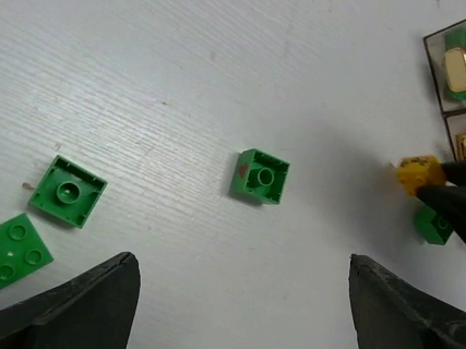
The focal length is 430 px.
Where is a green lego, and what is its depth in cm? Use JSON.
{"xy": [10, 250], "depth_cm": 23.3}
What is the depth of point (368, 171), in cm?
38.3
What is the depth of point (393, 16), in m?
0.39
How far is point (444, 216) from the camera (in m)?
0.36
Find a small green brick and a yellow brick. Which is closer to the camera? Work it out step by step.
Small green brick: at (260, 176), depth ~ 31.7 cm
Yellow brick: at (417, 172), depth ~ 37.5 cm
Comparison: 31.7 < 37.5
Closer: small green brick
